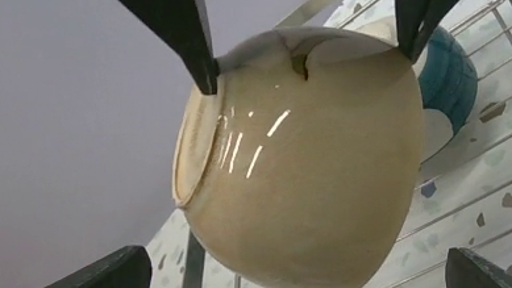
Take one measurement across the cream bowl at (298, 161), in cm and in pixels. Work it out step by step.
Actual span ~ 9.5 cm
Edges: (265, 285), (329, 29)
Apparent span = sqrt((329 - 265)**2 + (285 - 29)**2) = 264 px
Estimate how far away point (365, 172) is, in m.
0.17
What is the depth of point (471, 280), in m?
0.13
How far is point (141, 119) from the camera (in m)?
0.58
